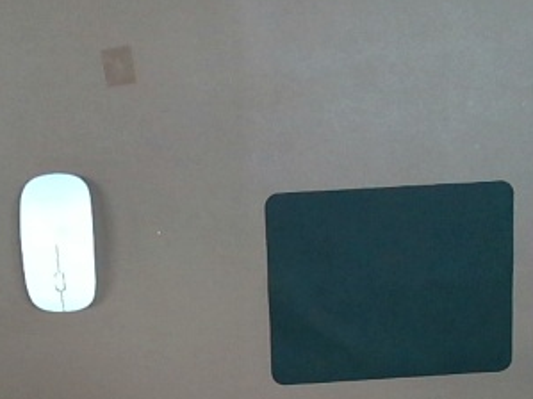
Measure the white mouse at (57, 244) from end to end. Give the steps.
True size ≈ 11.2 cm
Opposite edges: (54, 173), (60, 310)
Apparent size = √((60 - 54)² + (310 - 173)²) = 137 px
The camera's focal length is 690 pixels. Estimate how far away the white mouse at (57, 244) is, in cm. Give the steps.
Distance from the camera = focal length × true size / apparent size = 690 × 11.2 / 137 = 56.4 cm
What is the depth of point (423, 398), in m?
0.59
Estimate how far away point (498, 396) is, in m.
0.59
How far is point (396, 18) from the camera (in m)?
0.55
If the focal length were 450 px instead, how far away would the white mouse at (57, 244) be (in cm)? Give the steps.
Distance from the camera = focal length × true size / apparent size = 450 × 11.2 / 137 = 36.8 cm
